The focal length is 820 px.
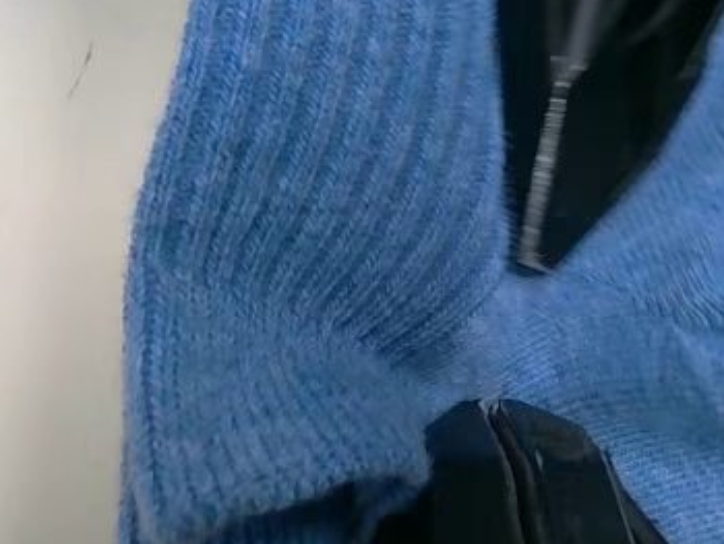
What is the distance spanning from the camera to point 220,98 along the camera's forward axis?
0.076 m

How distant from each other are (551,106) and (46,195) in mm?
84

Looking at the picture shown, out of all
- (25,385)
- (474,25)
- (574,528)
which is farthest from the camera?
(25,385)

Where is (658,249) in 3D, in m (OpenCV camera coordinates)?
(0.039, -0.003, 0.107)

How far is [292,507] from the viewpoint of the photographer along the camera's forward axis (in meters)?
0.065

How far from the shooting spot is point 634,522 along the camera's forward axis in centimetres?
6.5

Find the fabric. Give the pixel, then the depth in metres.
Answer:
(379, 226), 0.085 metres

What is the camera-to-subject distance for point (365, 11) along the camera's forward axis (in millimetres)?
78

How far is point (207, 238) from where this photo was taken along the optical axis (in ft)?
0.247

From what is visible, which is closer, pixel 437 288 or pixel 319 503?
pixel 319 503

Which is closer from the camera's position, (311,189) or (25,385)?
(311,189)

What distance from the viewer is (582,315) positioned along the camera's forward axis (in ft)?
0.338

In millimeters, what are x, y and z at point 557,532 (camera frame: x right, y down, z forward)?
(15, 20, 61)

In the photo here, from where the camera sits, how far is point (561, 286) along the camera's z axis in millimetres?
105

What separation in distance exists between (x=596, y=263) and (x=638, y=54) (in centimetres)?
2.9

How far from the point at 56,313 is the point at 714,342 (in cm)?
9.2

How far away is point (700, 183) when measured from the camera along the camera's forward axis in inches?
4.39
